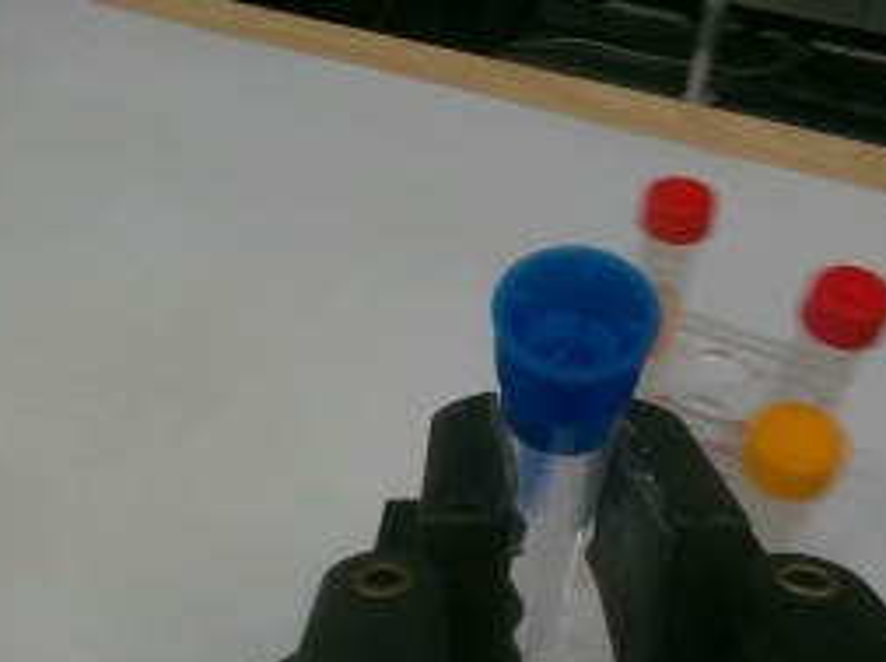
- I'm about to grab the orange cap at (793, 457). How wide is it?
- 2.0 cm.
